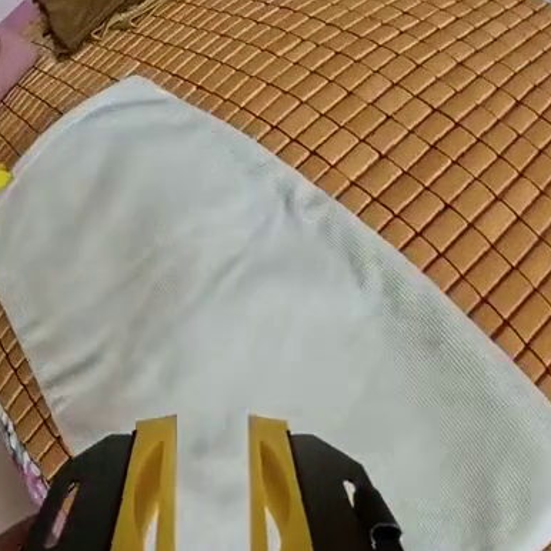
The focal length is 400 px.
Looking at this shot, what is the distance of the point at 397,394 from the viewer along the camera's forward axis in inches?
10.78

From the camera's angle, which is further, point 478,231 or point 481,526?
point 478,231

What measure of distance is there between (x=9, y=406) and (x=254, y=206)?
317mm

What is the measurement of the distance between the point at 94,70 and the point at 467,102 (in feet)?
1.517

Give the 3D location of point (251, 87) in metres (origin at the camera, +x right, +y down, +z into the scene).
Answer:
(-0.019, -0.204, 0.427)

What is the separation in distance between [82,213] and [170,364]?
0.204m

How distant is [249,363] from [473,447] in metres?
0.177

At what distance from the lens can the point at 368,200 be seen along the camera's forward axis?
34.8 centimetres

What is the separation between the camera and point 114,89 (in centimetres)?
46.1

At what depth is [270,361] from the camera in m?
0.298

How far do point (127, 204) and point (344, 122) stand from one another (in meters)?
0.220

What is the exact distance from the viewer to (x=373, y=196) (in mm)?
349

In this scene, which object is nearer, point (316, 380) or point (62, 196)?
point (316, 380)

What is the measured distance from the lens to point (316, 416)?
0.905ft

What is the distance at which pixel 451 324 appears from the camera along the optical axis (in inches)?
11.34

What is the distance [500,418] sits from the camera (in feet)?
0.832

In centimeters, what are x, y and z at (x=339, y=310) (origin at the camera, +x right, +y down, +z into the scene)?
(4.8, 2.5, 30.7)

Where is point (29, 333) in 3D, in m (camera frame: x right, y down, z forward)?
(-0.252, 0.045, 0.362)

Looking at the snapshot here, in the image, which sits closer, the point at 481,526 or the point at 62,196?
the point at 481,526

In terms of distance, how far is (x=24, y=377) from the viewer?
0.346 meters

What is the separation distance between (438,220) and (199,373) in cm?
23.3
